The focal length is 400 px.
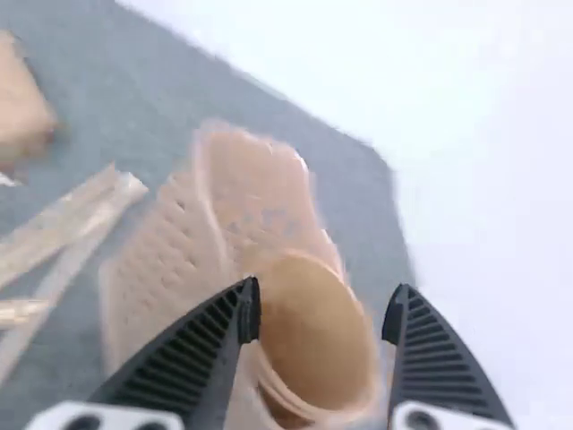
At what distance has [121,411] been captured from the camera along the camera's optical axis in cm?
7.3

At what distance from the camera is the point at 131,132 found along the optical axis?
365 millimetres

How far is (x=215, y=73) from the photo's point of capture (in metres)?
0.48

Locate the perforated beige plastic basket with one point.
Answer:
(243, 197)

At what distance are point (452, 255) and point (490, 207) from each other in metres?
0.08

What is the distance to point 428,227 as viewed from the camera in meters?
0.59

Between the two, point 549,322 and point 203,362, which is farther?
point 549,322

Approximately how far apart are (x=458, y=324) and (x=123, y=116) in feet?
1.55

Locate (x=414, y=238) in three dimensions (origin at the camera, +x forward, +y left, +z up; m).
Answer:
(0.593, -0.176, -0.034)

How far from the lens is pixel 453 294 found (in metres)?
0.54

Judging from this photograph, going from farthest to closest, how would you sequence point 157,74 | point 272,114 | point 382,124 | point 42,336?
point 382,124
point 272,114
point 157,74
point 42,336

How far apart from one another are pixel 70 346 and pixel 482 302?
45.1cm

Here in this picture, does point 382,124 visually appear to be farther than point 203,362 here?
Yes

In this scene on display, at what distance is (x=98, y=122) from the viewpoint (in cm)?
35.0

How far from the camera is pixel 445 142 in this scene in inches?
23.84

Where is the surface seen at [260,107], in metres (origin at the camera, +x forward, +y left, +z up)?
(0.507, 0.044, 0.135)

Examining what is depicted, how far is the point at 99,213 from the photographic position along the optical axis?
1.030 feet

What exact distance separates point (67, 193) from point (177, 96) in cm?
16.8
